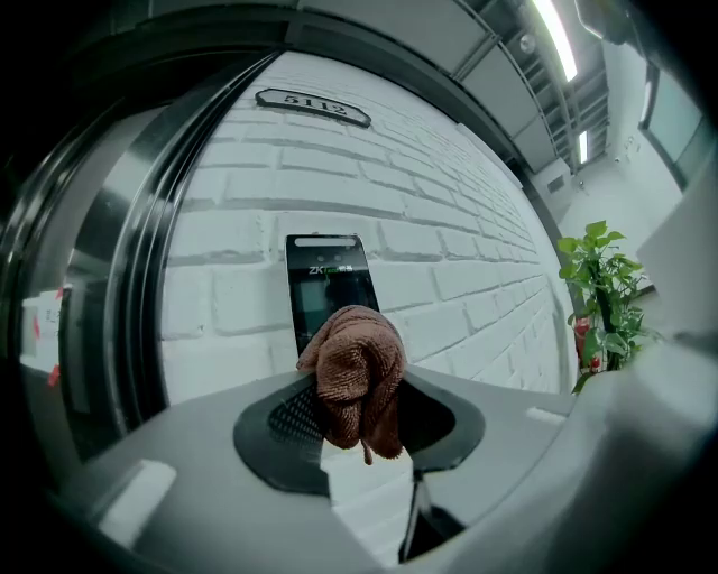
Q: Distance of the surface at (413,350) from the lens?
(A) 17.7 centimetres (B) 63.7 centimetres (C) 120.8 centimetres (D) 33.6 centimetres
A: (A) 17.7 centimetres
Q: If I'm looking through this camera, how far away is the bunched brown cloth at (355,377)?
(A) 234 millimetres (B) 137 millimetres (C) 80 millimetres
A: (C) 80 millimetres
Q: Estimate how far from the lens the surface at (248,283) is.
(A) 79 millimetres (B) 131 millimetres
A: (B) 131 millimetres
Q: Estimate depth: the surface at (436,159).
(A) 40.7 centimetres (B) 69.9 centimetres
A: (A) 40.7 centimetres
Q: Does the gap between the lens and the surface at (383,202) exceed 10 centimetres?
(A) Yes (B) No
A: (A) Yes
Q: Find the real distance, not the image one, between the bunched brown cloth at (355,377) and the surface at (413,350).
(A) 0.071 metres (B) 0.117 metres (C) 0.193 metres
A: (B) 0.117 metres
